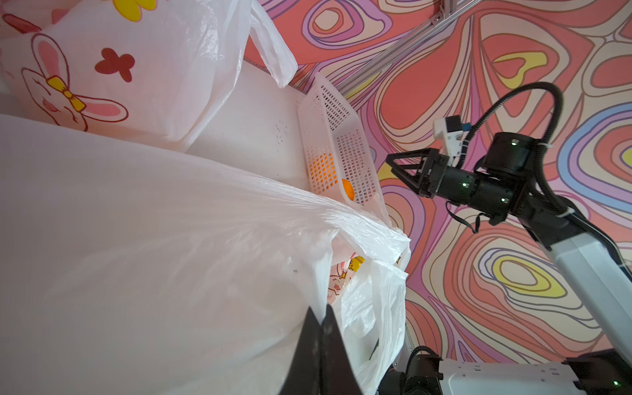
In this image, the depth of the spot at column 296, row 163 is roughly fifty-four centimetres.
In this image, the depth of the spot at column 550, row 43 is roughly fifty-five centimetres.
In this image, the depth of the spot at column 223, row 13 is roughly twenty centimetres.
